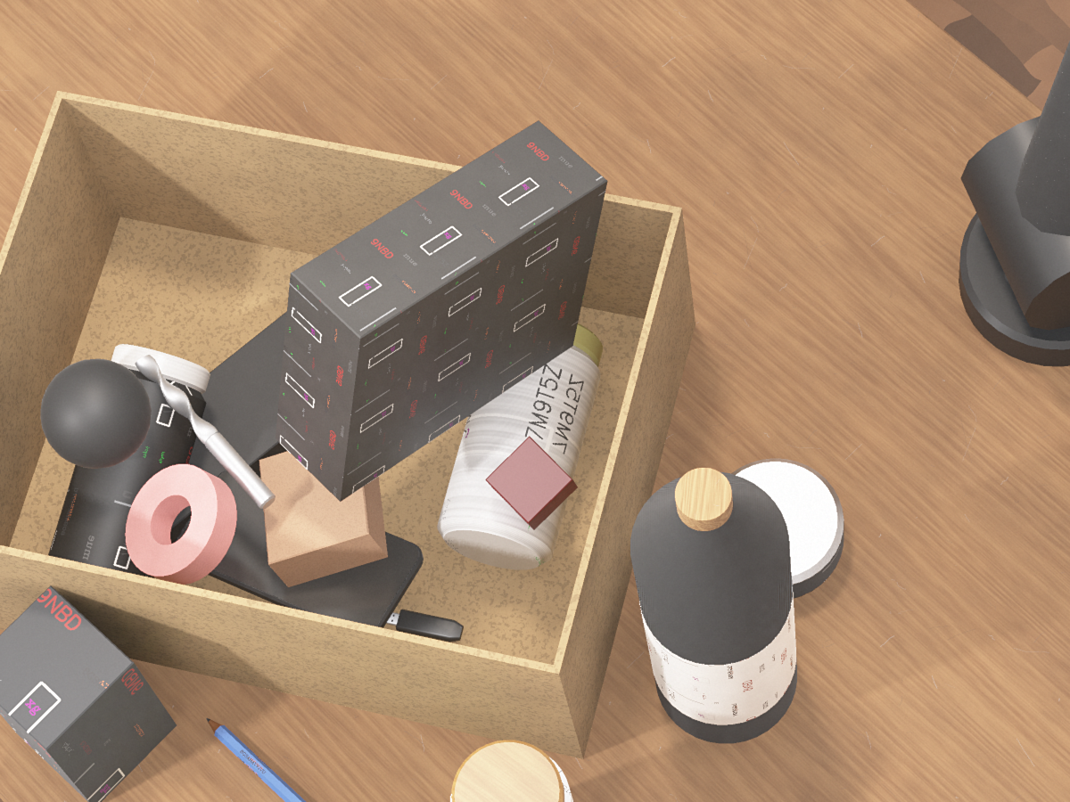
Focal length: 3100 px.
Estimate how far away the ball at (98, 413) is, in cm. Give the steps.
Actual span ≈ 6.5 cm
Endpoints: (40, 413), (150, 413)
Span in pixels = 150 - 40 = 110 px
Distance = focal length * actual span / span in pixels = 3100 * 6.5 / 110 = 183.2 cm
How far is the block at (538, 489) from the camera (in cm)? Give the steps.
Actual span ≈ 4.2 cm
Endpoints: (506, 458), (556, 507)
Span in pixels = sqrt((556 - 506)^2 + (507 - 458)^2) = 70 px
Distance = focal length * actual span / span in pixels = 3100 * 4.2 / 70 = 186.0 cm
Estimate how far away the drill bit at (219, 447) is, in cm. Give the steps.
Actual span ≈ 12.6 cm
Endpoints: (141, 358), (270, 505)
Span in pixels = sqrt((270 - 141)^2 + (505 - 358)^2) = 196 px
Distance = focal length * actual span / span in pixels = 3100 * 12.6 / 196 = 199.3 cm
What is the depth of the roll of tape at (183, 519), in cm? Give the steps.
Actual span ≈ 7.0 cm
Endpoints: (155, 576), (207, 472)
Span in pixels = sqrt((207 - 155)^2 + (576 - 472)^2) = 116 px
Distance = focal length * actual span / span in pixels = 3100 * 7.0 / 116 = 187.1 cm
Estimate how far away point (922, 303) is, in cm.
200.6
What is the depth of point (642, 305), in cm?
199.7
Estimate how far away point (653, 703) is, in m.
1.918
